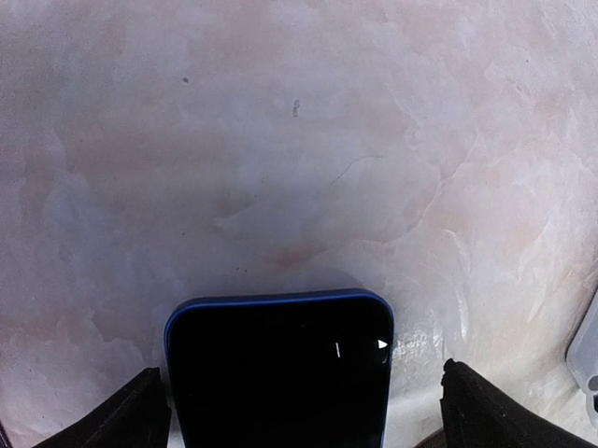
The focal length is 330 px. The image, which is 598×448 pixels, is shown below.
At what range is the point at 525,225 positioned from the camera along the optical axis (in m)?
0.124

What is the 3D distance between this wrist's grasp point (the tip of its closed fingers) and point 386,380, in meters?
0.029

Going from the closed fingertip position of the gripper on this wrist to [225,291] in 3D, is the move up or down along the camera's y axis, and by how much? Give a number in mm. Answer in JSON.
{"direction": "up", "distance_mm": 30}

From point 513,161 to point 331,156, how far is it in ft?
0.277

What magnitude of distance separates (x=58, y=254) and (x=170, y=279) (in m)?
0.040

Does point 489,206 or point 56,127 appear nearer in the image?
point 56,127

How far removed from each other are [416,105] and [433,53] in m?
0.026

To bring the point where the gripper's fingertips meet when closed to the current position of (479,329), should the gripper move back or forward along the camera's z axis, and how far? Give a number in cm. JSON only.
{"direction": "forward", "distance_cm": 2.6}

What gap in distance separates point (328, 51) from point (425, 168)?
0.176 ft

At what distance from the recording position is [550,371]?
0.135m

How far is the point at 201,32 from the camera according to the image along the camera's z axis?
3.70 inches

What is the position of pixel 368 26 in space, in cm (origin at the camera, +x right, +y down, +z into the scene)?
(2.5, -7.3, 10.6)

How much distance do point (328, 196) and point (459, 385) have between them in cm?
7.2

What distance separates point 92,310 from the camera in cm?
9.1

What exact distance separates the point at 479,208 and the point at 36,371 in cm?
18.1

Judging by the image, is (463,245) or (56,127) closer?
(56,127)

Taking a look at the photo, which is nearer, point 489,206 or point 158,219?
point 158,219

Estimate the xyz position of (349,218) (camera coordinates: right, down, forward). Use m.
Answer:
(0.016, -0.002, 0.107)

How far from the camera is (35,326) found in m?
0.086

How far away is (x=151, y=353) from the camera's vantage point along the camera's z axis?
0.095m

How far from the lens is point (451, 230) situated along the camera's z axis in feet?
0.377

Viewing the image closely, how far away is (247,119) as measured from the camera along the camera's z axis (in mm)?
99

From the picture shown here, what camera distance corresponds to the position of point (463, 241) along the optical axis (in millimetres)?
116

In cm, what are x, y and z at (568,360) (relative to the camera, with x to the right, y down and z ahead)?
(15.4, 7.8, 13.3)

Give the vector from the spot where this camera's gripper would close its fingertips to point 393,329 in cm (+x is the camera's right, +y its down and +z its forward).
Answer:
(3.2, -1.3, 1.7)
